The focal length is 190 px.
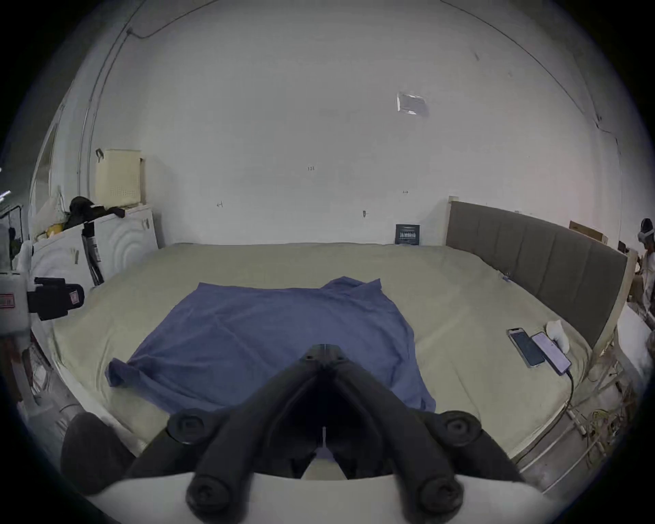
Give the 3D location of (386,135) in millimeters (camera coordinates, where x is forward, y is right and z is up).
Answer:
(1009, 365, 795)

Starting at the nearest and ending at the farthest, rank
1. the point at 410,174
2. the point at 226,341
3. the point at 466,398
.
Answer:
the point at 466,398 < the point at 226,341 < the point at 410,174

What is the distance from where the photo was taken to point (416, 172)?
1083mm

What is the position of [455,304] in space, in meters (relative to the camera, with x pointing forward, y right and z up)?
(0.495, 0.388, -0.127)

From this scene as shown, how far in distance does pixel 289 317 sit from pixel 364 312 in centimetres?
18.8

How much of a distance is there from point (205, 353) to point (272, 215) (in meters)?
1.00

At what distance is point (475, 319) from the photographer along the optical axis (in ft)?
1.39

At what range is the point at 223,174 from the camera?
109.0cm

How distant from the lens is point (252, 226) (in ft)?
3.97

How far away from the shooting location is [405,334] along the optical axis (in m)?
0.40

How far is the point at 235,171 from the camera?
108.5cm

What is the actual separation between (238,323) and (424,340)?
441mm

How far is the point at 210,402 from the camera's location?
22.1 cm

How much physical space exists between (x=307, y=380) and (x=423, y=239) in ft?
4.45

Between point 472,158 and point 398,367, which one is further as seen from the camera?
point 472,158

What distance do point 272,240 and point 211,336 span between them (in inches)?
36.68

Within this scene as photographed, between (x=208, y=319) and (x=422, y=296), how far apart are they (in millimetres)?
615

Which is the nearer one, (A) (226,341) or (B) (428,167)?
(A) (226,341)

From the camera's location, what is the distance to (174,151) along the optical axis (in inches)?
39.42

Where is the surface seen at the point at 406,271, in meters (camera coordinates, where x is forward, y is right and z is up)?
(0.738, 0.315, -0.036)

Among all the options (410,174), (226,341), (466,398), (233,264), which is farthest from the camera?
(410,174)

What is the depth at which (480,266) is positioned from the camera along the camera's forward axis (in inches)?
27.46

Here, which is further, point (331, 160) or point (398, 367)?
point (331, 160)
